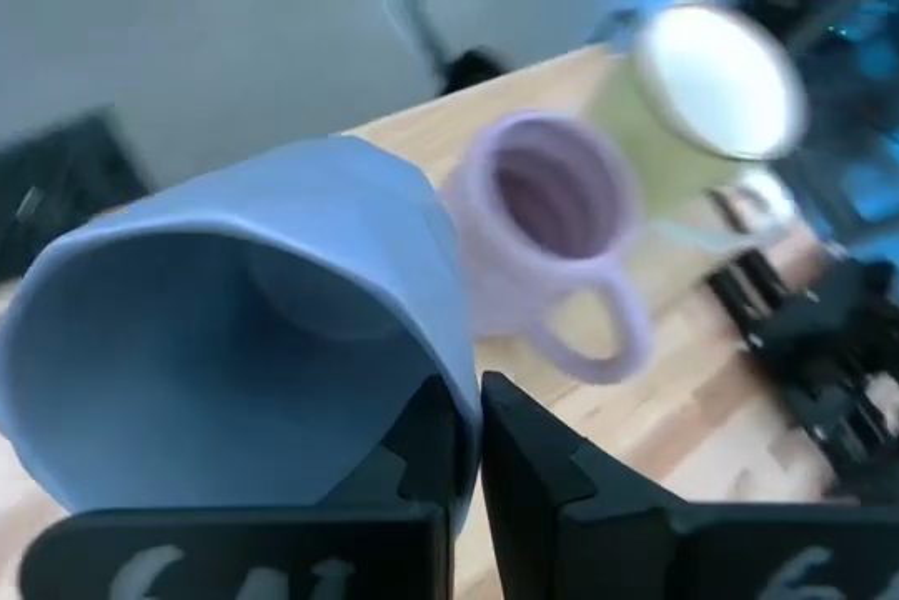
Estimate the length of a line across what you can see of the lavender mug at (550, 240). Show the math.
Physical size ~ 14.2 cm
Edge pixels: (521, 111), (582, 379)
Apparent size = sqrt((582 - 521)**2 + (379 - 111)**2) = 275 px
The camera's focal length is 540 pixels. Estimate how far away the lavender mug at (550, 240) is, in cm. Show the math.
Distance = focal length * physical size / apparent size = 540 * 14.2 / 275 = 27.9 cm
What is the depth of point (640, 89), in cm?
26.4
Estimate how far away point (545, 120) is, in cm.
24.7
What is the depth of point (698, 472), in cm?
51.1
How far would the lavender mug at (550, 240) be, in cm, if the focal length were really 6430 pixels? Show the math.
Distance = focal length * physical size / apparent size = 6430 * 14.2 / 275 = 332.0 cm
